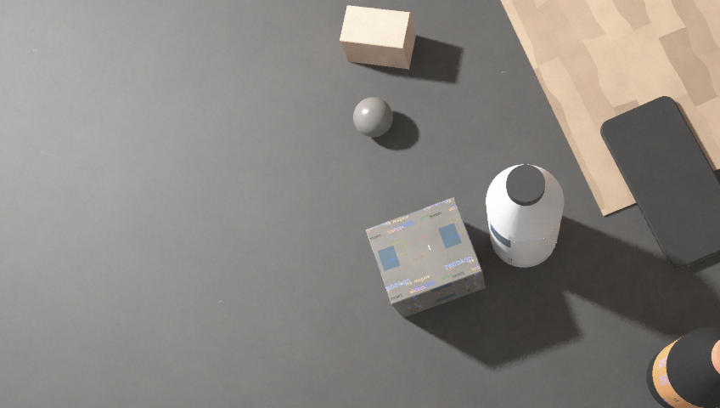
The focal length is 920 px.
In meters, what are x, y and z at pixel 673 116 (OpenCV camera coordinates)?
(0.301, -0.084, 0.885)

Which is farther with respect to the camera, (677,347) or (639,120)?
(639,120)

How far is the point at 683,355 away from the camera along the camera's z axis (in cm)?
69.2

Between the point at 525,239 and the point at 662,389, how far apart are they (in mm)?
171

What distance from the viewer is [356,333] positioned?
2.930ft

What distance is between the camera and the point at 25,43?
40.74 inches

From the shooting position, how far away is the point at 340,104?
0.95 metres

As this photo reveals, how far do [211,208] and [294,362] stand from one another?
0.596 ft

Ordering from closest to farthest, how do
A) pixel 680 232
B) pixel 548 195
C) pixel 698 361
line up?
pixel 698 361 → pixel 548 195 → pixel 680 232

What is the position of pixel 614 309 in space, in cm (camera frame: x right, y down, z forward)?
(23.7, 9.9, 85.9)

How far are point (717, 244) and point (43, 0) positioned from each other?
0.76m

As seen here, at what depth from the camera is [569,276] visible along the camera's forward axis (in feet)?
2.87

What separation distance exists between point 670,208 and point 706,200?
0.03 metres

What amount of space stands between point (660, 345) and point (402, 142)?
1.032 ft

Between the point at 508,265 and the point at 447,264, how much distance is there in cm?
10.4

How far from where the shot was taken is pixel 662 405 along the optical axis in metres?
0.83

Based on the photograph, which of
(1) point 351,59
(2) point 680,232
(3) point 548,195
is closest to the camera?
(3) point 548,195

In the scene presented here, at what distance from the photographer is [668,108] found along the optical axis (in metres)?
0.89

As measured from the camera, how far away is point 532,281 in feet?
2.88

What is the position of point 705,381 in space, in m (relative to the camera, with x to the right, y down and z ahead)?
(0.251, 0.128, 0.669)

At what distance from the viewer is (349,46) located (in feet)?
3.03

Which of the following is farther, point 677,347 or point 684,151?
point 684,151

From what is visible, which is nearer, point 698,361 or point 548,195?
point 698,361
